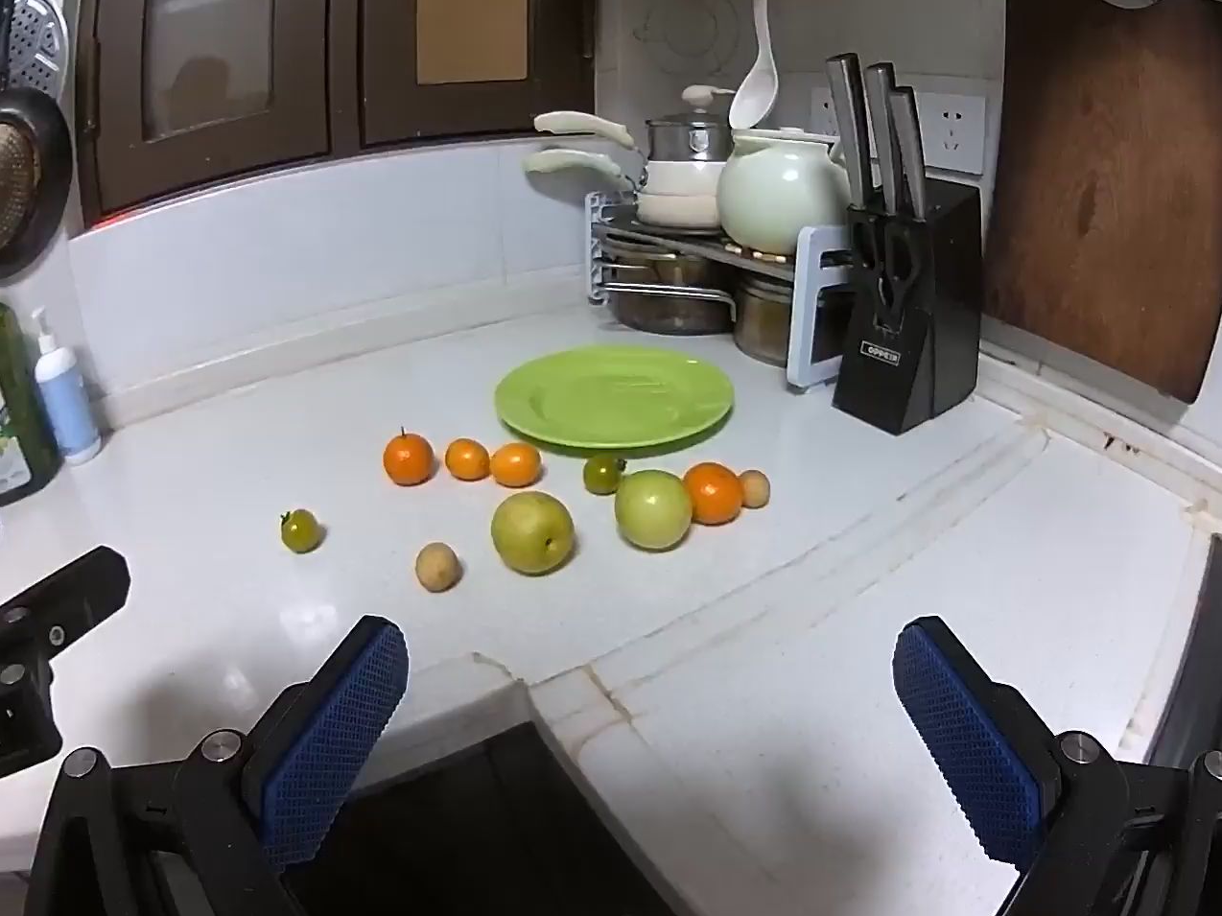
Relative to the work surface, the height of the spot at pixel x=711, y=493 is 0.03m.
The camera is 0.24m above the work surface.
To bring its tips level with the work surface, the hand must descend 0.15m.
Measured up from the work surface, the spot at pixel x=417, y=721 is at 0.00m.
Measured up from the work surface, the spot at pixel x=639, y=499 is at 0.04m.
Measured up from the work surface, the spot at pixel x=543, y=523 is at 0.04m.
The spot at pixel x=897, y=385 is 0.04m above the work surface.
